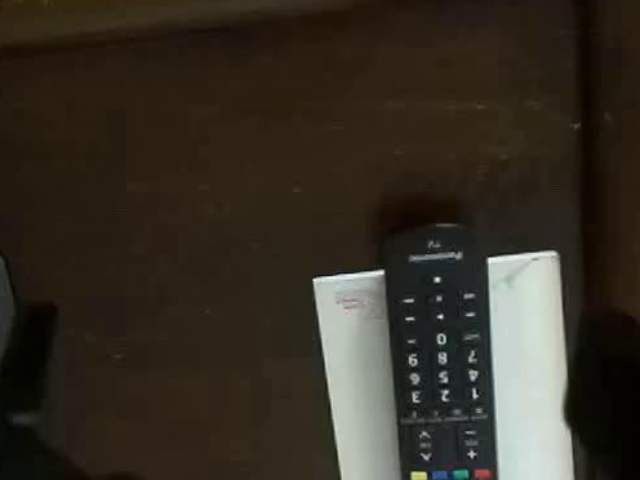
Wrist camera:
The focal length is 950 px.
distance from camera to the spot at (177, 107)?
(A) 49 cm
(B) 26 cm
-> A
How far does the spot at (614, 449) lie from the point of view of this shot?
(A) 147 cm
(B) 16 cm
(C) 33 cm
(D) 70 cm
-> B
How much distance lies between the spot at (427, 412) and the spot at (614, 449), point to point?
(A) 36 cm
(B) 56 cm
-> A
